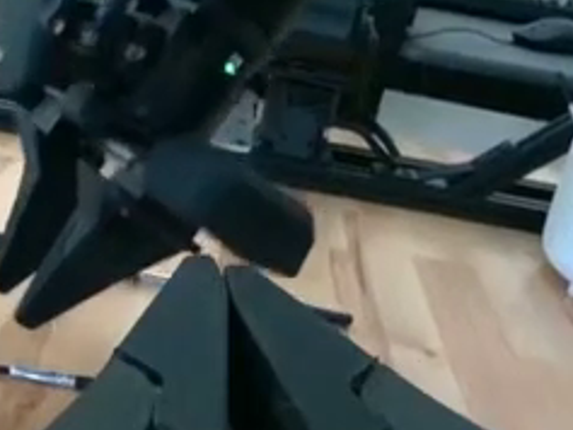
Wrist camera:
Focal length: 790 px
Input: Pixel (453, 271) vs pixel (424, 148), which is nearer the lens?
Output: pixel (453, 271)
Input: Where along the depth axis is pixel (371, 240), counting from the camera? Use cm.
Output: 56.9
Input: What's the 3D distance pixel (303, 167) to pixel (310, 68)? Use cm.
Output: 7.8
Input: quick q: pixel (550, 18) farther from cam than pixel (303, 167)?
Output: yes
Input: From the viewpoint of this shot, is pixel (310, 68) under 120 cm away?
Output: yes
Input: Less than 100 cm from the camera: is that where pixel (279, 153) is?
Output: yes
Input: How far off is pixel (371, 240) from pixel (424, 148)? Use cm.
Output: 20.3
